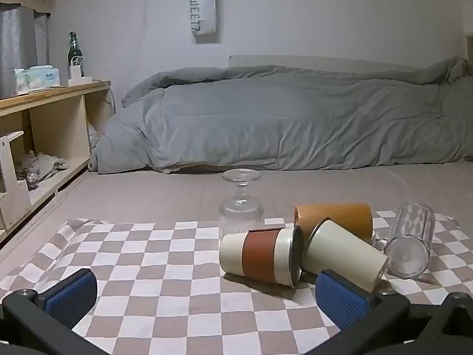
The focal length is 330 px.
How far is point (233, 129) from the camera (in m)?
1.15
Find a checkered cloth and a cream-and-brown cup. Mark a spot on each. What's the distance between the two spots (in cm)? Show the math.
Checkered cloth: at (168, 304), depth ~ 40.9 cm
Cream-and-brown cup: at (269, 256), depth ~ 40.9 cm
Gap across the image ~ 14.3 cm
Depth gap = 40.9 - 40.9 = 0.0 cm
Straight-line distance = sqrt(gap across the image**2 + depth gap**2) = sqrt(14.3**2 + 0.0**2) = 14.3 cm
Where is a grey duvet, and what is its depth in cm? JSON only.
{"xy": [262, 117], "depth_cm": 117.5}
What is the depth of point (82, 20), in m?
1.36
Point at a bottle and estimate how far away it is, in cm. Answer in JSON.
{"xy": [74, 53], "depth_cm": 136.0}
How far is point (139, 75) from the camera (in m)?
1.46
